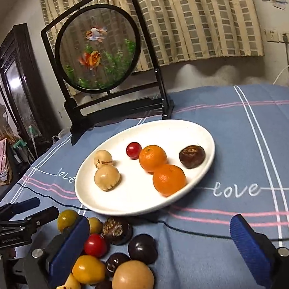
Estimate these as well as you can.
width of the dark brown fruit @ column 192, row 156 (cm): 4.1
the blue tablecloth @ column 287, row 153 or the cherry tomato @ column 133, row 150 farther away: cherry tomato
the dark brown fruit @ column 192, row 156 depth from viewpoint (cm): 25.6
